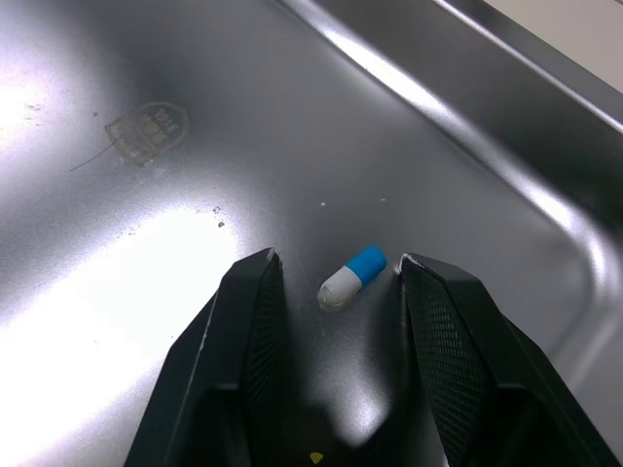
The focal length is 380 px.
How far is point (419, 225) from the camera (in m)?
0.11
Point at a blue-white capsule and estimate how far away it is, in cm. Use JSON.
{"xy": [360, 271], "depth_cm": 10.3}
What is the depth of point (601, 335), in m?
0.09
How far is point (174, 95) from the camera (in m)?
0.12
